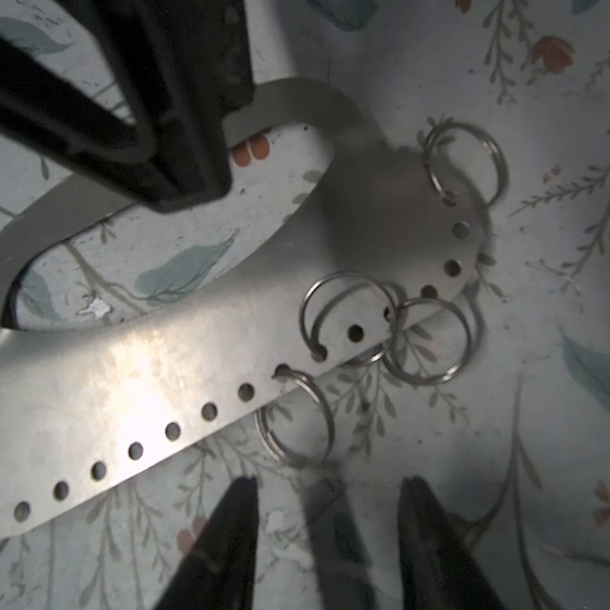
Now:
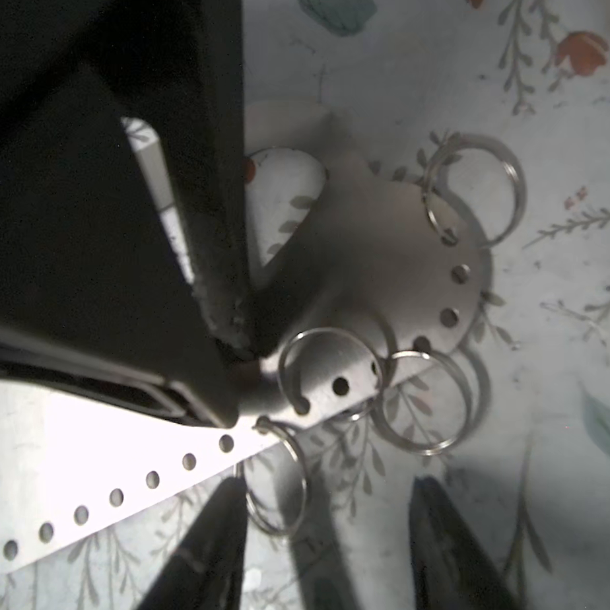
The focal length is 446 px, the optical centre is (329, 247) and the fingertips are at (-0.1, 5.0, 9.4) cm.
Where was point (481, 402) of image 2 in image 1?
[478, 347]
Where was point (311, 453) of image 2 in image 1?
[329, 400]
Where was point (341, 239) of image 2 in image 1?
[350, 205]
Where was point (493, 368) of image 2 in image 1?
[488, 317]
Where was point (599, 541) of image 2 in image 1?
[579, 459]
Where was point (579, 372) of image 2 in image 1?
[558, 319]
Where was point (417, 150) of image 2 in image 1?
[417, 131]
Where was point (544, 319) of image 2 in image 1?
[528, 275]
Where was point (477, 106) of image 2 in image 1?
[467, 95]
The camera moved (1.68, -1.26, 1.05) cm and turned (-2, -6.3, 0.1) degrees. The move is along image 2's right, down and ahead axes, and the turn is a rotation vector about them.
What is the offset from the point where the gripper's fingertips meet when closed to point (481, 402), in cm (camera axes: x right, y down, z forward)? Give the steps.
Match in image 1: (478, 347)
Lens distortion: small
With the camera's turn undone = (478, 347) rotated by (2, 6.3, -0.1) degrees = (534, 334)
Disparity in y = 334 - 402 = -68 px
Pixels from centre = 334 - 247 = 87 px
Depth = (focal length * move down - pixels from centre * move ahead) / disparity = (446 * (-1.26) - 87 * 1.05) / (-68) = (-561.96 - 91.35) / (-68) = -653.31 / (-68) = 9.6 cm
Right of the camera ~ 3.3 cm
Down from the camera ~ 3.1 cm
From the fingertips = (right, down, depth) - fingertips = (3.3, 3.1, 9.6) - (-0.1, 5.0, 9.4) = (3.4, -1.9, 0.2) cm
Between the fingers? maybe
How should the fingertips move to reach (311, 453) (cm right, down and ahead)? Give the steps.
Match in image 1: (329, 400)
Lens distortion: small
With the camera's turn undone = (329, 400) rotated by (2, 6.3, -0.1) degrees = (378, 384)
Disparity in y = 384 - 453 = -69 px
Pixels from centre = 384 - 247 = 137 px
Depth = (focal length * move down - pixels from centre * move ahead) / disparity = (446 * (-1.26) - 137 * 1.05) / (-69) = (-561.96 - 143.85) / (-69) = -705.81 / (-69) = 10.2 cm
Right of the camera ~ -0.4 cm
Down from the camera ~ 4.4 cm
From the fingertips = (right, down, depth) - fingertips = (-0.4, 4.4, 10.2) - (-0.1, 5.0, 9.4) = (-0.3, -0.6, 0.8) cm
Between the fingers? maybe
